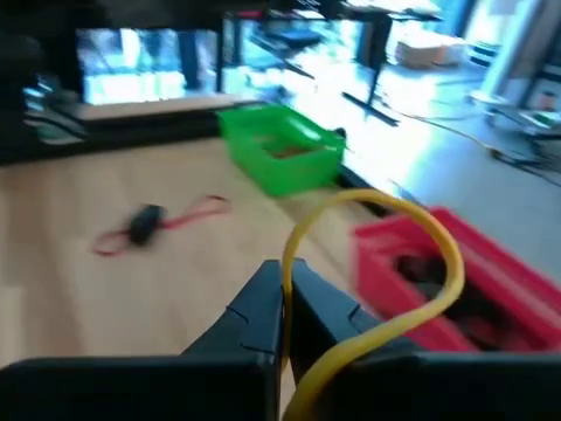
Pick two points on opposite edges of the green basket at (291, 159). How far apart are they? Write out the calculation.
Actual size ≈ 14.1 cm
Edges: (232, 157), (340, 137)
Size in pixels = √((340 - 232)² + (157 - 137)²) = 110 px
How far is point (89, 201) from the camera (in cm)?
42.0
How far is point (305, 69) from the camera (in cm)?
365.5
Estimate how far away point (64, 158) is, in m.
0.49
